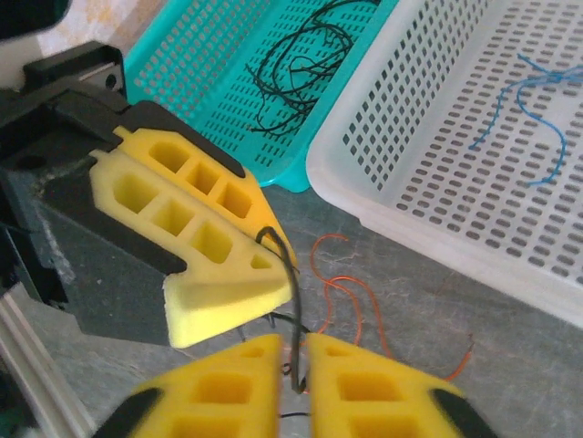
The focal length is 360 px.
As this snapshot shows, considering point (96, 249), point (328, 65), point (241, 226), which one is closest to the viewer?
point (96, 249)

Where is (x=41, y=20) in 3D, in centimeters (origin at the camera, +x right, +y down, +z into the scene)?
(-6.8, -5.2, 9.5)

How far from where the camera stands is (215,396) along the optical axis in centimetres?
7.1

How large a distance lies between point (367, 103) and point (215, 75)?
26.1 cm

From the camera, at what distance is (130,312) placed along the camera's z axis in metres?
0.092

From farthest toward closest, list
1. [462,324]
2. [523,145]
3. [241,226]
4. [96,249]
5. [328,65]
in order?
[328,65], [523,145], [462,324], [241,226], [96,249]

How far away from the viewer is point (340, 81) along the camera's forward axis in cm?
27.2

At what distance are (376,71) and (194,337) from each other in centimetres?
24.3

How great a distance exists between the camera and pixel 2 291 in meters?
0.115

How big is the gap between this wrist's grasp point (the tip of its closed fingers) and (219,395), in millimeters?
26

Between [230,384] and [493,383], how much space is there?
10.10 inches

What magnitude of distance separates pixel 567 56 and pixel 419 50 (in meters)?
0.139

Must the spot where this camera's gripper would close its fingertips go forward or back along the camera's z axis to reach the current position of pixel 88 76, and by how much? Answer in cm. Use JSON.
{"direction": "forward", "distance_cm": 3.1}

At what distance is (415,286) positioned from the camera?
298mm

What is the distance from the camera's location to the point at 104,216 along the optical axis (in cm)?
8.2

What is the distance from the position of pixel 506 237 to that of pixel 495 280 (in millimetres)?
115

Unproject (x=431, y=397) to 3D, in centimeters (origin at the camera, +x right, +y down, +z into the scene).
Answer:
(2.4, 3.2, 6.1)

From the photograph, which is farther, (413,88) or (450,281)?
(413,88)

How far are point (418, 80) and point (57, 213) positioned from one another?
0.309 m

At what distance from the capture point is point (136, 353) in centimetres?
37.0

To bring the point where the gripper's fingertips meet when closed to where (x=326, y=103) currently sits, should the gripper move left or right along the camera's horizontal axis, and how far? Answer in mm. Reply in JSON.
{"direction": "right", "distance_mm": 23}

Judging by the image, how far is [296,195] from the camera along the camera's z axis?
37.2cm

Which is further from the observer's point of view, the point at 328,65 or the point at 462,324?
the point at 328,65

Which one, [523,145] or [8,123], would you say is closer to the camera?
[8,123]

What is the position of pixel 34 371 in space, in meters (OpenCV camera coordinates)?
(-0.302, 0.180, 0.408)

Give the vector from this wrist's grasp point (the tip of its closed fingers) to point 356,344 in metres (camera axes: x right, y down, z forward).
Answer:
(0.051, 0.072, 0.204)

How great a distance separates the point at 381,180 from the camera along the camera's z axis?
31.7 centimetres
